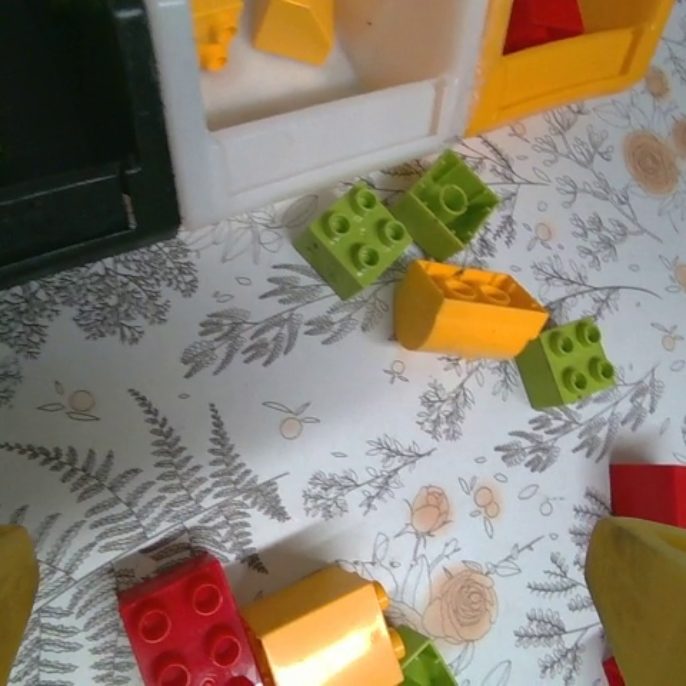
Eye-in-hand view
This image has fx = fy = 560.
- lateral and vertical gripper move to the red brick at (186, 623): left 36 mm; down 74 mm
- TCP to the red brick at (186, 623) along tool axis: 42 mm
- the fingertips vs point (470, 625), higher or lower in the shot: higher
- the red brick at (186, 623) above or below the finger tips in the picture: below
